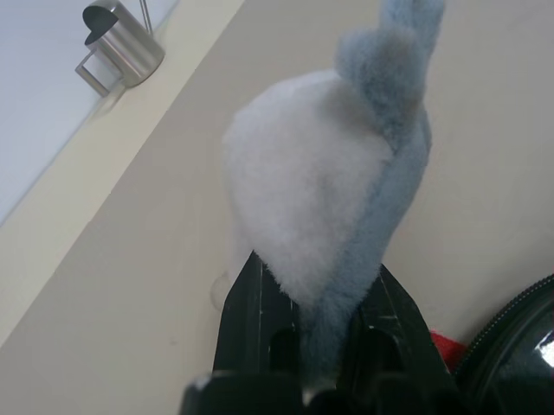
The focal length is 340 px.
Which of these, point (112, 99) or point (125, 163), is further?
point (112, 99)

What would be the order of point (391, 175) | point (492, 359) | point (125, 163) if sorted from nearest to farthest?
1. point (391, 175)
2. point (492, 359)
3. point (125, 163)

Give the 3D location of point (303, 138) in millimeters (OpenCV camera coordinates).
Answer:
(6, -16, 74)

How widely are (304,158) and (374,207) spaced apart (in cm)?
1.8

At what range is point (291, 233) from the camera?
0.221 feet

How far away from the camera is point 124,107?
508 millimetres

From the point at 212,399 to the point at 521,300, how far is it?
113 millimetres

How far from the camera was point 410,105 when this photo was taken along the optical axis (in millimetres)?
62

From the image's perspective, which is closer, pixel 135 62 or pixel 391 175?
pixel 391 175

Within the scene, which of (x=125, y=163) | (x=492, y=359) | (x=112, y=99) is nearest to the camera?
(x=492, y=359)

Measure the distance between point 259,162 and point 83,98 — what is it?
25.89 inches

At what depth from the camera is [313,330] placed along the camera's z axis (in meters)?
0.064

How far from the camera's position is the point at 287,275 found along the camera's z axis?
6.6cm

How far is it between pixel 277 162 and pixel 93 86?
61.3 centimetres

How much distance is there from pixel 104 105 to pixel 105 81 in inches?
1.83

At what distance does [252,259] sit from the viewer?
71mm

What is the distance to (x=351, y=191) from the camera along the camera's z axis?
0.065 metres

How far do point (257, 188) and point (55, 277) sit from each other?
35.2 cm

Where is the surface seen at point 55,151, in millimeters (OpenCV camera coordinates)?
(-390, -106, 597)

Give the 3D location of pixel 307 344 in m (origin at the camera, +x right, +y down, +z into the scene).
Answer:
(0.006, 0.025, 0.064)

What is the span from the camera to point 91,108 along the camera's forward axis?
61.5 cm

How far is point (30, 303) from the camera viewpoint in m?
0.343
